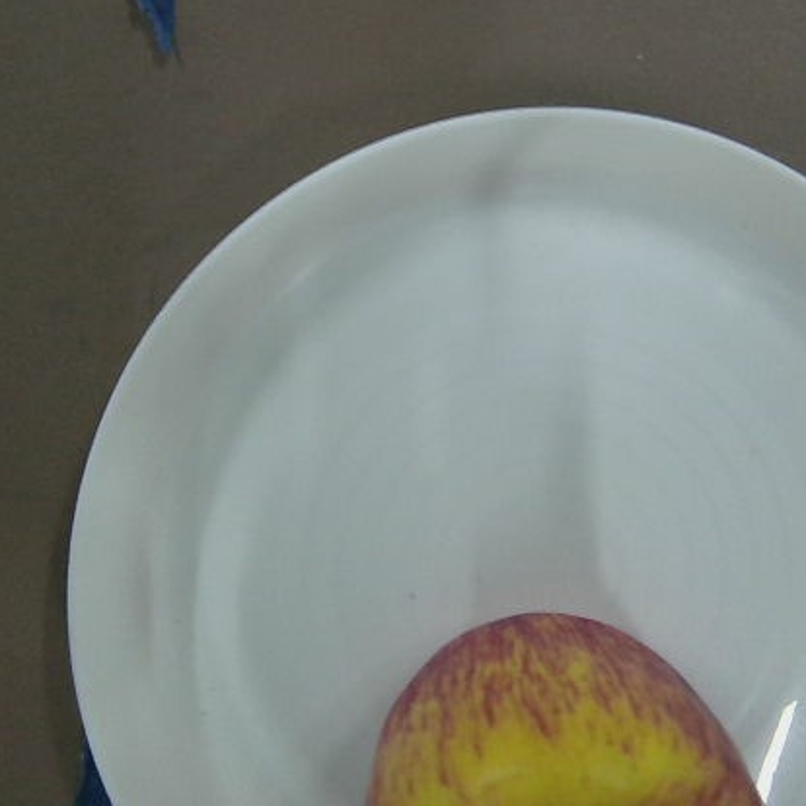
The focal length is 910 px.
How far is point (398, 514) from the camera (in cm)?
18.8
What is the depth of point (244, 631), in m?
0.18
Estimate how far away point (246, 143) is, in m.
0.19
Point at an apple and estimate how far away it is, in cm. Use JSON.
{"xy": [538, 709], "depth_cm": 14.2}
